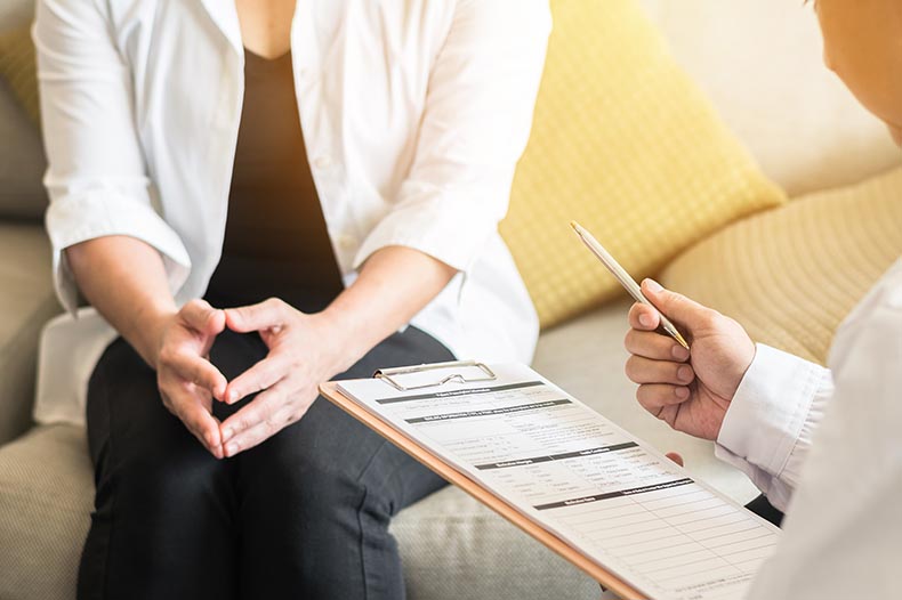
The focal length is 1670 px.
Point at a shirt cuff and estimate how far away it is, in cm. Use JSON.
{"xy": [105, 224], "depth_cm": 173.9}
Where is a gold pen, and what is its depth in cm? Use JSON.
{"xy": [625, 280], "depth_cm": 138.5}
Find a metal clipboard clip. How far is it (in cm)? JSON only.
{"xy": [434, 367], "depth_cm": 142.1}
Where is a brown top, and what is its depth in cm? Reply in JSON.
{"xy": [273, 203], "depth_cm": 183.4}
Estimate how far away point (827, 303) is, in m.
1.872
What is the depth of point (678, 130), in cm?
211.4
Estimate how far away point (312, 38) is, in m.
1.759
